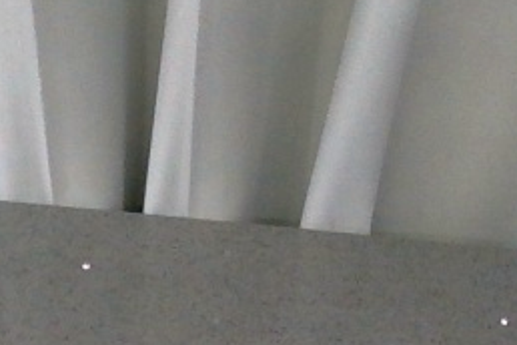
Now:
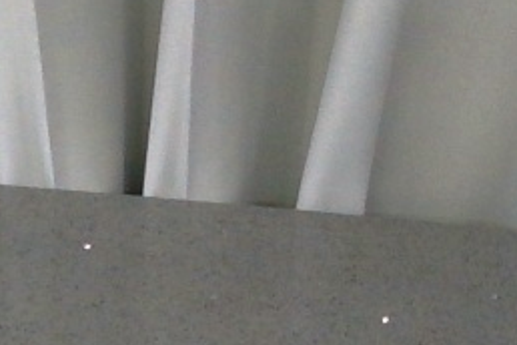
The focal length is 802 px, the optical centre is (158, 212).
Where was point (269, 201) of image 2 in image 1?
[273, 219]
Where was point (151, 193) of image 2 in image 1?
[152, 210]
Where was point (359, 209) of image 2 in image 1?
[365, 228]
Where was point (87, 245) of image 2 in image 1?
[85, 265]
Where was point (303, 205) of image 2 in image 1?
[308, 223]
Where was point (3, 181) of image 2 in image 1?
[0, 197]
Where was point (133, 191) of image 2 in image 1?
[133, 208]
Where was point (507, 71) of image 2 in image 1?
out of view
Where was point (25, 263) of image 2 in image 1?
[21, 283]
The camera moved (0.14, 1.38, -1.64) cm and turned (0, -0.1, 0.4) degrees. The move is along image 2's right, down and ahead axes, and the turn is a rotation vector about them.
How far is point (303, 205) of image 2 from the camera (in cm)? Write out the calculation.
Match in image 1: (308, 223)
Lens distortion: small
Without the rotation = (308, 223) rotated by (0, 0.1, -0.4) degrees = (310, 222)
Disparity in y = 222 - 205 = 17 px
Pixels from centre = 222 - 212 = 10 px
Depth = (focal length * move down - pixels from centre * move ahead) / disparity = (802 * 1.38 - 10 * (-1.64)) / 17 = (1106.76 - (-16.4)) / 17 = 1123.16 / 17 = 66.1 cm
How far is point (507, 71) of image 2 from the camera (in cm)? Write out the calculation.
Match in image 1: out of view, so can't triangulate
Estimated depth: about 61.1 cm
